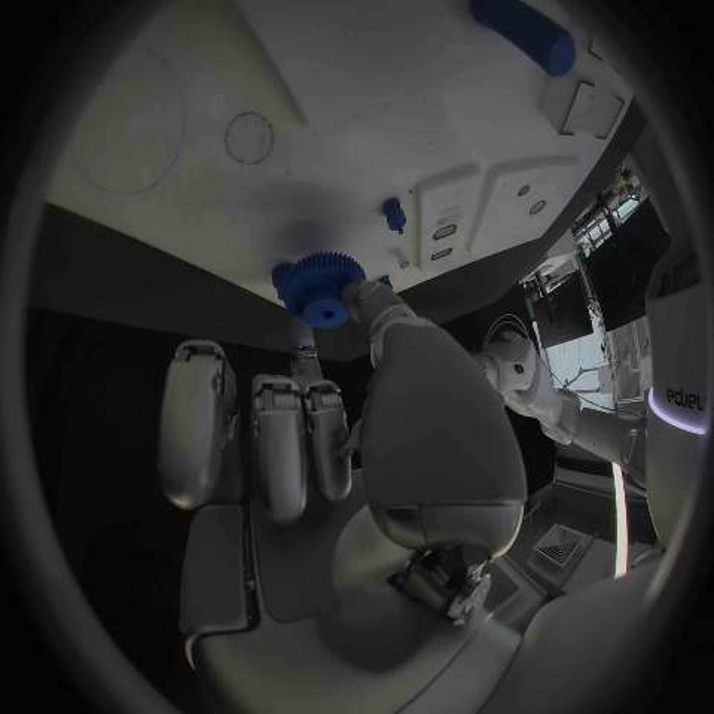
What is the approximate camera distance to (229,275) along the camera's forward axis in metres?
0.14

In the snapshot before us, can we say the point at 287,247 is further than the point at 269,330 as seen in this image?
No

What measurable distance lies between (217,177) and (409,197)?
0.13m

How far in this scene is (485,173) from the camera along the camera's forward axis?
0.363 ft

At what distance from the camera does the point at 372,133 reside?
0.08 metres

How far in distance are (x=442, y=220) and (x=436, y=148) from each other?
65mm

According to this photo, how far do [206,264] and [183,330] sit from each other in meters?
0.12

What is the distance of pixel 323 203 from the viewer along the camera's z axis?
11.6 cm

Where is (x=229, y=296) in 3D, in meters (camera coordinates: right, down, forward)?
(-0.122, -0.047, 0.174)

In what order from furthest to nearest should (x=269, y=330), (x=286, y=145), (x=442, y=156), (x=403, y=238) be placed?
(x=269, y=330)
(x=403, y=238)
(x=442, y=156)
(x=286, y=145)

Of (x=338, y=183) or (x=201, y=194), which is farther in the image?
(x=338, y=183)

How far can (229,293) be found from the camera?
6.70 inches

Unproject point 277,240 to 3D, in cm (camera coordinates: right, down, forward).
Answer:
(-5.5, -6.8, 13.2)

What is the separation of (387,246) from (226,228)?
139 millimetres

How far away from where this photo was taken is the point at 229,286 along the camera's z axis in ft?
0.53

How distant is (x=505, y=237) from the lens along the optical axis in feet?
0.65

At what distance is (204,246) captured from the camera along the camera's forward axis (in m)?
0.11
